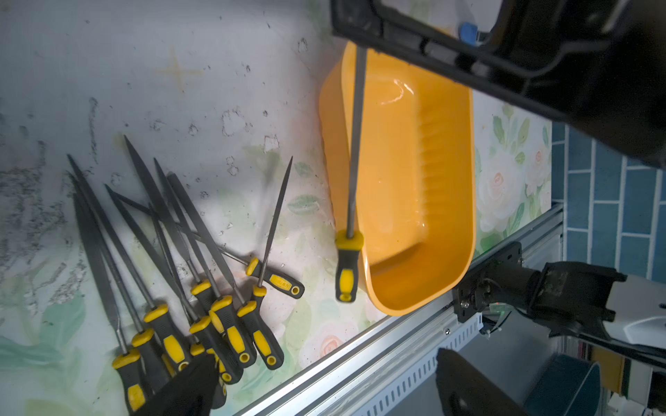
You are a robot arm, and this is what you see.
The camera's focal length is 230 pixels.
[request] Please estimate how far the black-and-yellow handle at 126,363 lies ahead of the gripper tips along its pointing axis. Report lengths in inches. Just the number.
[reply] 1.9
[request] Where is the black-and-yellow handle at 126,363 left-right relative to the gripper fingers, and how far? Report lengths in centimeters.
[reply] left: 15.3
